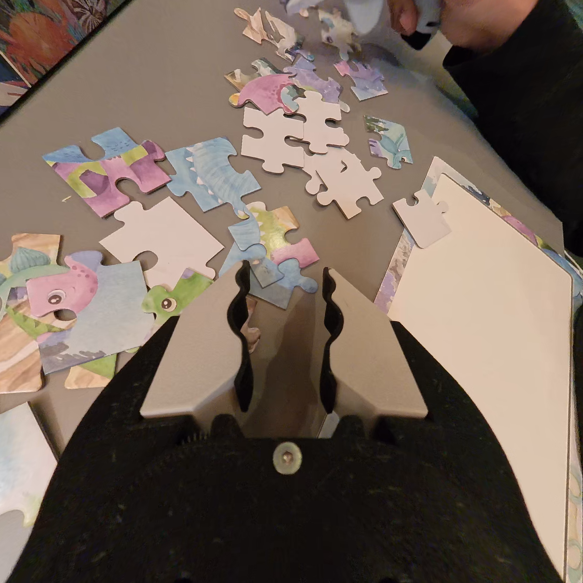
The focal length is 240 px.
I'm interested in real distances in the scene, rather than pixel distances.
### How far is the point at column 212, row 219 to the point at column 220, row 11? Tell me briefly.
roughly 198 millimeters

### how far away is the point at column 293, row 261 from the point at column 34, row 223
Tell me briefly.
Straight line: 140 millimeters.

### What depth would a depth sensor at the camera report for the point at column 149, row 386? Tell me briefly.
That's 68 millimeters.

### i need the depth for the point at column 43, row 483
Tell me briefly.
Maybe 100 millimeters.

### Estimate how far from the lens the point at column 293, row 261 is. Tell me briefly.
Somewhere near 165 millimeters.

